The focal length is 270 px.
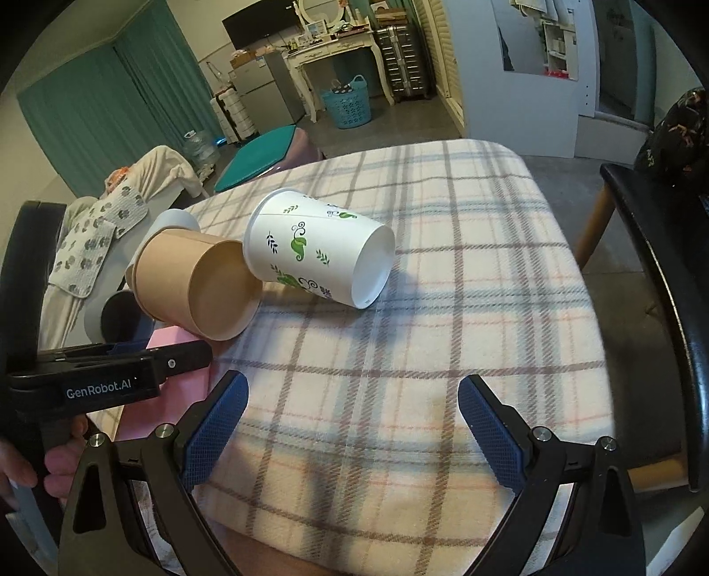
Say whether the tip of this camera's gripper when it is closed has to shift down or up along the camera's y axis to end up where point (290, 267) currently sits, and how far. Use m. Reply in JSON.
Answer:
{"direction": "up", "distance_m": 0.054}

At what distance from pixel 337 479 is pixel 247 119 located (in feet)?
9.59

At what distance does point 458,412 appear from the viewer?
125mm

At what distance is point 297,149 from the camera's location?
532 mm

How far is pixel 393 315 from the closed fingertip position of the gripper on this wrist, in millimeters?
53

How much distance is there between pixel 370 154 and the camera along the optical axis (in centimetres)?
30.2

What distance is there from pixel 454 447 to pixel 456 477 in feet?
0.05

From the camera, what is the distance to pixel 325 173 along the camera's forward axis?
0.30 m

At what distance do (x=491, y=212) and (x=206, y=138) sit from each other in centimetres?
311.0

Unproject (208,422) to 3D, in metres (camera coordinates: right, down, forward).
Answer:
(-0.048, 0.040, 0.073)

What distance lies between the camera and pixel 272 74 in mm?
1736

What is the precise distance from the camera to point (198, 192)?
57.98 inches

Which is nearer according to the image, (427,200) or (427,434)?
(427,434)

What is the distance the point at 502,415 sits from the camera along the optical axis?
0.248 feet

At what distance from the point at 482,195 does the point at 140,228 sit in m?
1.56

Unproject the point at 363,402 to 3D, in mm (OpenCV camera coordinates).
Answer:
(5, 58, 144)

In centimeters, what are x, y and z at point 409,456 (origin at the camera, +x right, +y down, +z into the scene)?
(2.8, 8.0, 11.9)

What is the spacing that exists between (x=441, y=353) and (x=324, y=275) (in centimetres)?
7.8

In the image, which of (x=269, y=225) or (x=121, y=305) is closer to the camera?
(x=269, y=225)

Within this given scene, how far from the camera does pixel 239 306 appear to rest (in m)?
0.20

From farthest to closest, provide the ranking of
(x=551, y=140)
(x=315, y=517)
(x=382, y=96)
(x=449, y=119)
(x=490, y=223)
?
(x=382, y=96) → (x=449, y=119) → (x=551, y=140) → (x=490, y=223) → (x=315, y=517)

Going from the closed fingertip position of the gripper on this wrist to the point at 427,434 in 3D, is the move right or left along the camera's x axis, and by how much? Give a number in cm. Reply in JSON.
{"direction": "right", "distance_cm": 3.6}

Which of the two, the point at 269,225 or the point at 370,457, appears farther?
the point at 269,225

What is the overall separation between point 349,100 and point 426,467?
78.89 inches

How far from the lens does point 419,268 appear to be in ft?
0.61

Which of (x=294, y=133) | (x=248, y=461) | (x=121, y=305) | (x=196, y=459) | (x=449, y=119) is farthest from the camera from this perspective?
(x=449, y=119)

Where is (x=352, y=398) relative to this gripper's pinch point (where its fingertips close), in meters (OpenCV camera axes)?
(-0.002, 0.020, 0.018)
